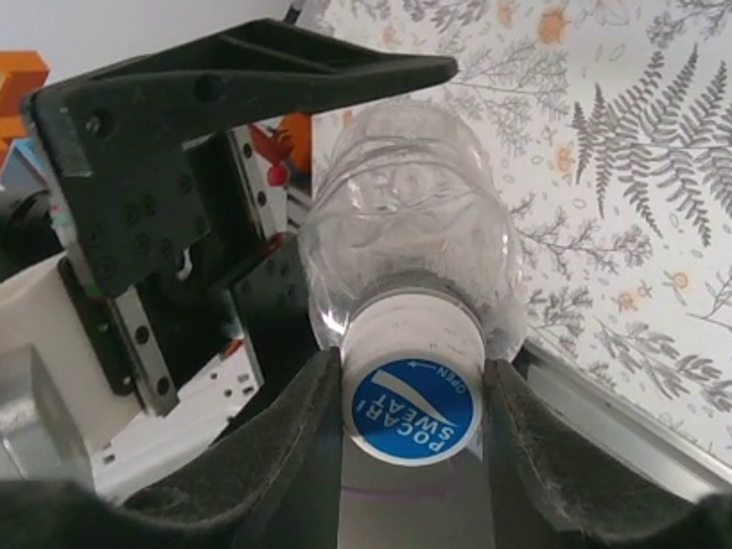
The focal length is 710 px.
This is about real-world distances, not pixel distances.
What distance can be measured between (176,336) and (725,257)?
0.885ft

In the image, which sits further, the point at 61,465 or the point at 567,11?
the point at 567,11

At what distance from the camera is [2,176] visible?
0.667 m

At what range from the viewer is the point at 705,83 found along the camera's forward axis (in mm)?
340

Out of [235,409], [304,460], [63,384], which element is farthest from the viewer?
[235,409]

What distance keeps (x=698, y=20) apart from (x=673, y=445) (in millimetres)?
237

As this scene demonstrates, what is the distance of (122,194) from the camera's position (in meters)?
0.214

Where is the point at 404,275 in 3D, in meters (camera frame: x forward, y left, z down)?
(0.172, -0.010, 0.000)

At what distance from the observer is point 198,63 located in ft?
0.753

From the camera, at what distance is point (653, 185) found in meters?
0.379

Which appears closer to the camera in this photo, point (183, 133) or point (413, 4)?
point (183, 133)

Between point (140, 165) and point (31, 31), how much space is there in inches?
20.13

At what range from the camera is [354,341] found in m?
0.148

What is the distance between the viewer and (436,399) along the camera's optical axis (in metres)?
0.112

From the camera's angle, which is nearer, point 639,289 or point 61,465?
point 61,465

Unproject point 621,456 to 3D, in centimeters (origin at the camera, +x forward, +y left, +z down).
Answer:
(43.8, -16.4, 11.7)

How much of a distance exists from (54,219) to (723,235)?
1.002ft

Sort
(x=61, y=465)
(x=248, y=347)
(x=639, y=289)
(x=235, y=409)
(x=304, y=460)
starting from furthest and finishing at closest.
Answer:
(x=235, y=409) → (x=639, y=289) → (x=248, y=347) → (x=61, y=465) → (x=304, y=460)

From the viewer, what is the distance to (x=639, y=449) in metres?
0.424

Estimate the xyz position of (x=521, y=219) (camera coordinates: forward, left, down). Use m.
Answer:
(0.480, -0.107, -0.038)

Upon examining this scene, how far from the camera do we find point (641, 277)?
15.70 inches

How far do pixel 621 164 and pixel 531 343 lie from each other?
15.3cm

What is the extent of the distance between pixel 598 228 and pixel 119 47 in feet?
1.613
